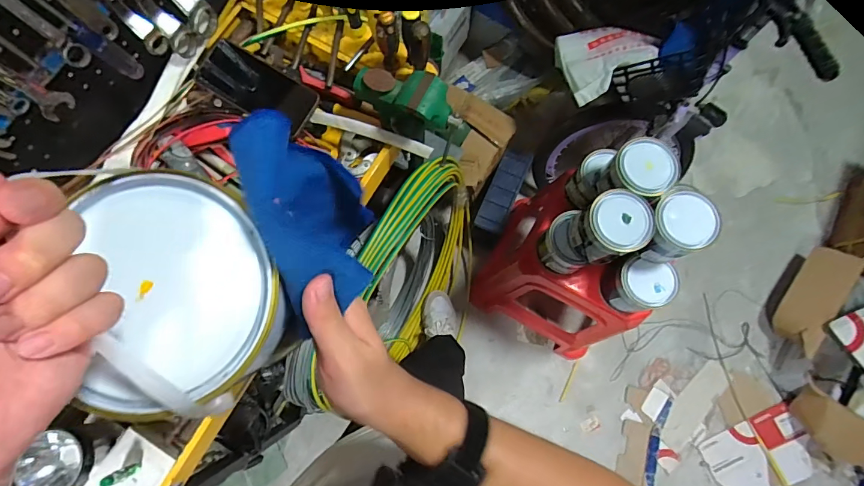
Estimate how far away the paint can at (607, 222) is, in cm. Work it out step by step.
Edge pixels: (571, 226), (654, 226)
Physical size ~ 14.5 cm
Apparent size = 654 - 571 = 83 px
Focal length ~ 420 px
Depth = focal length * physical size / apparent size = 420 * 14.5 / 83 = 73.4 cm
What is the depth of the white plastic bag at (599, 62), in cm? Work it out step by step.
Edge pixels: (570, 91), (660, 40)
Physical size ~ 22.1 cm
Apparent size = sqrt((660 - 570)**2 + (91 - 40)**2) = 103 px
Depth = focal length * physical size / apparent size = 420 * 22.1 / 103 = 90.1 cm
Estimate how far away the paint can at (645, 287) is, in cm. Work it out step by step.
Edge pixels: (602, 284), (679, 284)
Physical size ~ 15.0 cm
Apparent size = 679 - 602 = 77 px
Depth = focal length * physical size / apparent size = 420 * 15.0 / 77 = 81.8 cm
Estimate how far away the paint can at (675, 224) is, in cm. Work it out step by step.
Edge pixels: (639, 255), (716, 208)
Physical size ~ 15.8 cm
Apparent size = sqrt((716 - 639)**2 + (255 - 208)**2) = 90 px
Depth = focal length * physical size / apparent size = 420 * 15.8 / 90 = 73.7 cm
